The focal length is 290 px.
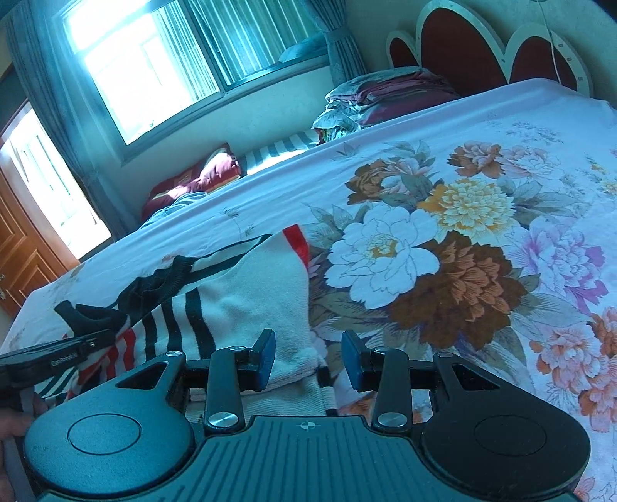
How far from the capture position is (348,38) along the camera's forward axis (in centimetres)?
138.3

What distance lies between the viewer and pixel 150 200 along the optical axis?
144.8 centimetres

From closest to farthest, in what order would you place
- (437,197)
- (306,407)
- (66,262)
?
1. (306,407)
2. (437,197)
3. (66,262)

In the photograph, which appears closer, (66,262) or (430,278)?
(430,278)

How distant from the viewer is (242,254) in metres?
0.37

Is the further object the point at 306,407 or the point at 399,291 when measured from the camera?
the point at 399,291

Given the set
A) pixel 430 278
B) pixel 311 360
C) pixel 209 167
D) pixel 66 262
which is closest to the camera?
pixel 311 360

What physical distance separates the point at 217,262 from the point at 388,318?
24.4cm

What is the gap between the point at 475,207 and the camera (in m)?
0.28

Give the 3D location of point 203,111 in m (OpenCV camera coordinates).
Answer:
(-0.696, -1.022, 1.609)

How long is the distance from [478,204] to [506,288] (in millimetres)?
124

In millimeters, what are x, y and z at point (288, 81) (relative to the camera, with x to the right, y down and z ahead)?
(-131, -1210, 1600)

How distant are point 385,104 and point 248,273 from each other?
0.87 metres

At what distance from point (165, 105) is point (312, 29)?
1.20 m

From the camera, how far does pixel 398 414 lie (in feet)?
0.19

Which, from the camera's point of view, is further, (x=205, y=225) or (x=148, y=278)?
(x=205, y=225)

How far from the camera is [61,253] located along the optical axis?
1.95 meters

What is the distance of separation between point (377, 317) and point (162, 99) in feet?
7.01

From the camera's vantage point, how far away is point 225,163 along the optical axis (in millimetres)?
1429

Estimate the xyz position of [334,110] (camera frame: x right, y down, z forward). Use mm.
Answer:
(122, -732, 1205)

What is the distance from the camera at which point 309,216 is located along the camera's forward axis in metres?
0.39

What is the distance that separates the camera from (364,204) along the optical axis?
1.195 ft

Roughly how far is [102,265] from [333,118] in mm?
1057
